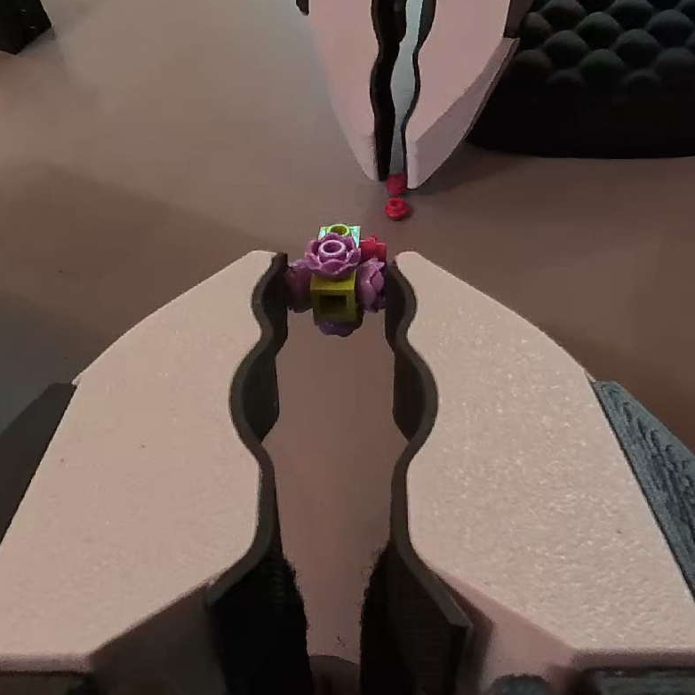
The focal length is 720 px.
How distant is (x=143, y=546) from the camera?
0.241ft

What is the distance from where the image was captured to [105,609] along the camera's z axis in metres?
0.068

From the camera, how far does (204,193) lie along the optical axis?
0.249 m

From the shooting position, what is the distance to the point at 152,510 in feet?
0.253

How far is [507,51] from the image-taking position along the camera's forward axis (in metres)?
0.198
